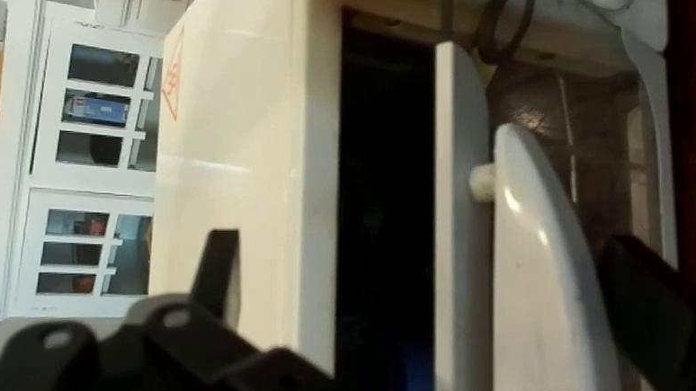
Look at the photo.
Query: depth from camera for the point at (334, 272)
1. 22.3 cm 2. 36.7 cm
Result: 1
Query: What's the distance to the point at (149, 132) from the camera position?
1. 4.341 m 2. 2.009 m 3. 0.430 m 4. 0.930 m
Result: 2
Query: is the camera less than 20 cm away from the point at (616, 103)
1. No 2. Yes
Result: 1
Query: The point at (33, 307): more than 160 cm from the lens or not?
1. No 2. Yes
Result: 2
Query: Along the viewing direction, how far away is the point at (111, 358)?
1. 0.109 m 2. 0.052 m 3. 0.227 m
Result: 1
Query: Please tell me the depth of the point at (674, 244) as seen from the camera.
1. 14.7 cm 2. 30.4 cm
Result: 2
